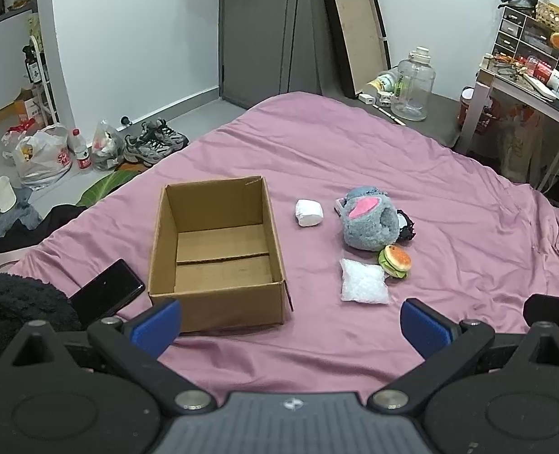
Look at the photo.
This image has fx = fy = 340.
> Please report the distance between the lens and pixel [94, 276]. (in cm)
47.6
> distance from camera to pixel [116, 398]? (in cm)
5.6
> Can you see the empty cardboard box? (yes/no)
yes
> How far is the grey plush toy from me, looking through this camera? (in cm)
47.1
